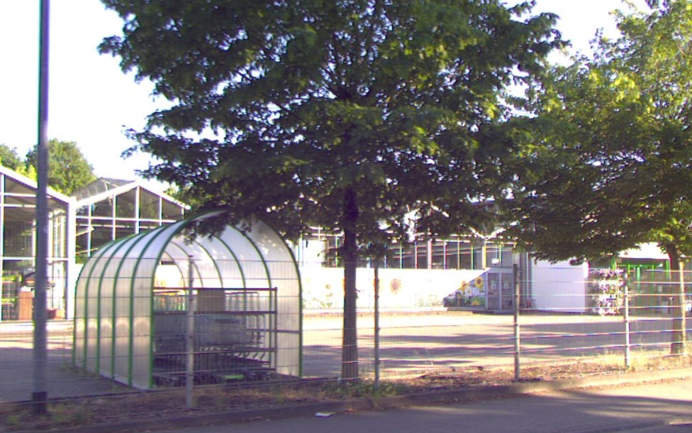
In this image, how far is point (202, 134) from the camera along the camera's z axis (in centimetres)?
899

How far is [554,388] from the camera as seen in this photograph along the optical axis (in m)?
9.80

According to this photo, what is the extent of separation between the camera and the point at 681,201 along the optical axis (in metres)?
13.6

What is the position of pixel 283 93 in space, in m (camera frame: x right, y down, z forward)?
(-0.85, -1.57, 9.37)

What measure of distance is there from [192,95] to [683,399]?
7415 mm

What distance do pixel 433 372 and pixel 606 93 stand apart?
204 inches

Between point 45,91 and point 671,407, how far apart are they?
327 inches

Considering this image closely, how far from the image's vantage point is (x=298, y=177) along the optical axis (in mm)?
9502

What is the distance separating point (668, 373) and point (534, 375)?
9.82 feet

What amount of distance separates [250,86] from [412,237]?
116 inches

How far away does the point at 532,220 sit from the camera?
12915 mm

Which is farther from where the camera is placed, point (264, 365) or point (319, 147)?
point (264, 365)

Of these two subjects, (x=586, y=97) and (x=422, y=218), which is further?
(x=586, y=97)

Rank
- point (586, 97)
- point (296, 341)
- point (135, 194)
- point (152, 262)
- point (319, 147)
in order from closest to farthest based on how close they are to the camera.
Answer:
point (319, 147)
point (152, 262)
point (296, 341)
point (586, 97)
point (135, 194)

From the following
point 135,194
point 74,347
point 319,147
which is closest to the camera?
point 319,147

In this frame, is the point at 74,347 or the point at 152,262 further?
the point at 74,347

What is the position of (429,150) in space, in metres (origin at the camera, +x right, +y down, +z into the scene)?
(1.06, -0.81, 9.06)

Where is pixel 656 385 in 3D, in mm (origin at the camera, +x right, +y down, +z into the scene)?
(4581, 2410, 10384)

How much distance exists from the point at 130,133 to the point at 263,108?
2.33 metres

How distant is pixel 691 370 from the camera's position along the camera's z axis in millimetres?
12028

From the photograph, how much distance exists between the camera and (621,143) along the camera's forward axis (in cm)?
1211

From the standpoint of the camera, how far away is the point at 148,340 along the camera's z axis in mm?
8953

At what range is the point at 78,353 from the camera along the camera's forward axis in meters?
11.9
